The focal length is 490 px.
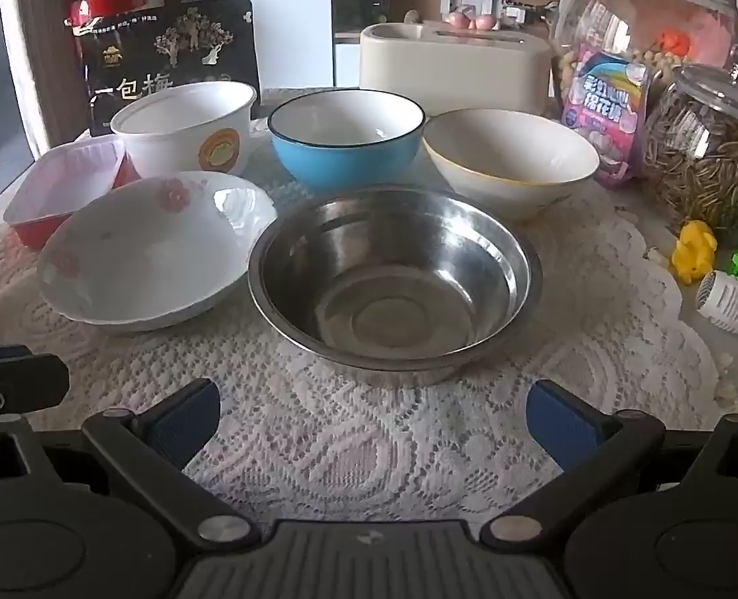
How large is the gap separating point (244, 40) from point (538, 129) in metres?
0.374

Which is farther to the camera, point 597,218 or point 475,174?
point 597,218

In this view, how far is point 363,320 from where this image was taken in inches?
12.92

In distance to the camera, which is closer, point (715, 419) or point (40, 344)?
point (715, 419)

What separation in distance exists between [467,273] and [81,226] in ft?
1.026

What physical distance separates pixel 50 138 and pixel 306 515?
168.6 centimetres

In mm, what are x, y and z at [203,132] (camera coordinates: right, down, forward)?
(-144, -143, 395)

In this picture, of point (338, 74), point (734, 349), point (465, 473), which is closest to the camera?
point (465, 473)

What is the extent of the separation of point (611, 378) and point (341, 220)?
211 mm

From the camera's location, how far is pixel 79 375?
0.286 m

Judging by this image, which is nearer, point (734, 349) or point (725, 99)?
point (734, 349)

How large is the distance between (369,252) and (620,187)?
0.304 metres

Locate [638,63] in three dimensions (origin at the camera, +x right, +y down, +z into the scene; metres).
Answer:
(0.279, -0.238, 0.411)

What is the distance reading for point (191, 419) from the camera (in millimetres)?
113

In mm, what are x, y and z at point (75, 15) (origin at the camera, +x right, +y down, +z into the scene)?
(-932, -876, 1164)

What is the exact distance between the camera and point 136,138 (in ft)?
1.270

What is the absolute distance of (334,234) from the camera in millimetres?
344

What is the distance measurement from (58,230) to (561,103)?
596 millimetres

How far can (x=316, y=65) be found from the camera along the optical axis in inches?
66.58

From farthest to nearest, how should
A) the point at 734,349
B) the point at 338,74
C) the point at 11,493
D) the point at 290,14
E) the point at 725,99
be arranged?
1. the point at 338,74
2. the point at 290,14
3. the point at 725,99
4. the point at 734,349
5. the point at 11,493

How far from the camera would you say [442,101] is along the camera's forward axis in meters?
0.576

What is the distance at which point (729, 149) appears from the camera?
1.089 feet

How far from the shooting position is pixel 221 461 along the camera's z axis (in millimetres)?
249
